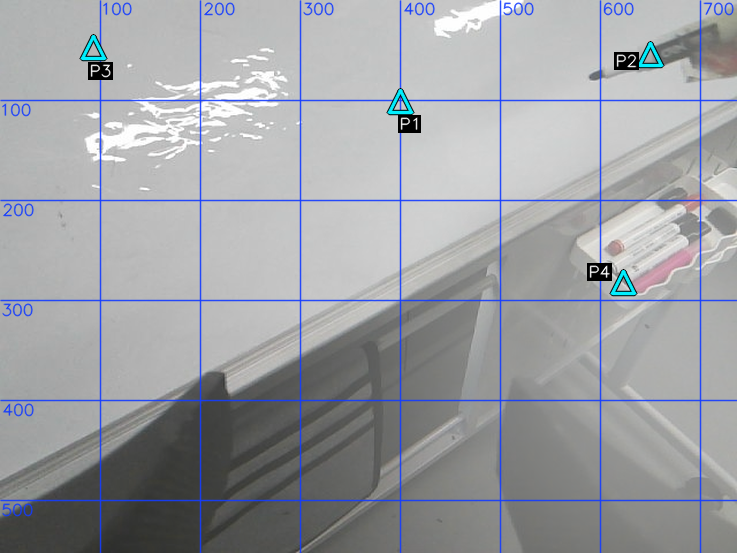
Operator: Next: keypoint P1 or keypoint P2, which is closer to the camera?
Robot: Keypoint P2.
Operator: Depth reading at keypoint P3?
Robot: 27.3 cm.
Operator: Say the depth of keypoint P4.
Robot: 55.1 cm.
